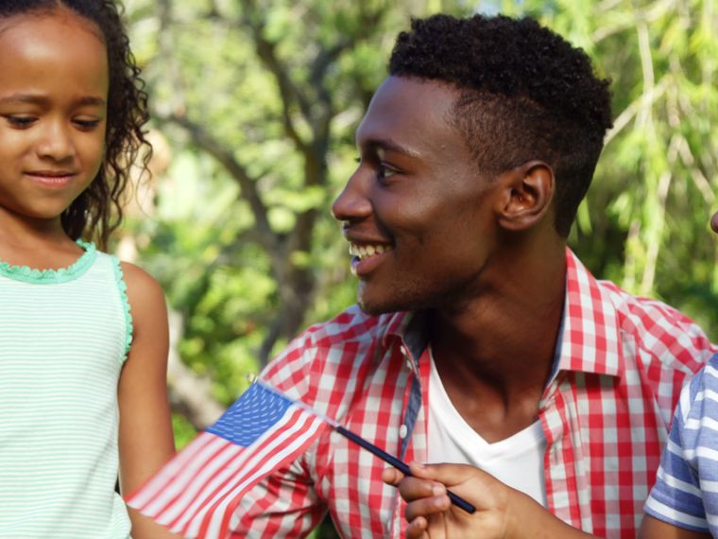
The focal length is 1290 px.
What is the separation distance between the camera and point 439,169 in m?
2.63

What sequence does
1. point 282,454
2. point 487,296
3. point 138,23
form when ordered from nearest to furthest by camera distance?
1. point 282,454
2. point 487,296
3. point 138,23

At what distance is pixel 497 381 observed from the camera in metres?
2.75

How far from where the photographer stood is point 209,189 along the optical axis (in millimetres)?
9467

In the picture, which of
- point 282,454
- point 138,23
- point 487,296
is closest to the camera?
point 282,454

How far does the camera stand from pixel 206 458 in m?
2.28

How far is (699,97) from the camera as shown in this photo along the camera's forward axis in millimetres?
4300

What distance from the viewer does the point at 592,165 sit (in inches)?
114

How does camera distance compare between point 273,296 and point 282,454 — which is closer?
point 282,454

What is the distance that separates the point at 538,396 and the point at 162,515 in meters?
0.90

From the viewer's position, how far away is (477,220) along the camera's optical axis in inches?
105

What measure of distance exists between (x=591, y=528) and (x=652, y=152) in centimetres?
186

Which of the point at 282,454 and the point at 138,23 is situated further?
the point at 138,23

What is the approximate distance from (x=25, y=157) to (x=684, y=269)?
3.59 m

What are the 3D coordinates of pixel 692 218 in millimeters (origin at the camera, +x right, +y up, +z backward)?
(1292, 196, -5064)

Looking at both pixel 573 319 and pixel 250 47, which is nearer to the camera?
pixel 573 319

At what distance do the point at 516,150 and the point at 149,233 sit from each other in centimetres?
565

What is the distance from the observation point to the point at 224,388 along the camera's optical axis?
863 cm

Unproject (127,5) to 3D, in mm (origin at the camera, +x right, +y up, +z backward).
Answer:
(-1311, 1493, -7263)

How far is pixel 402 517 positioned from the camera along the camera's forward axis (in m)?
2.67

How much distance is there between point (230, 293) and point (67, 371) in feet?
21.2

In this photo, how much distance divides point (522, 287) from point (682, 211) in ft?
8.44

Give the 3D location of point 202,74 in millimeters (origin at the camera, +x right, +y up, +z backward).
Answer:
(-1061, 1324, -8734)
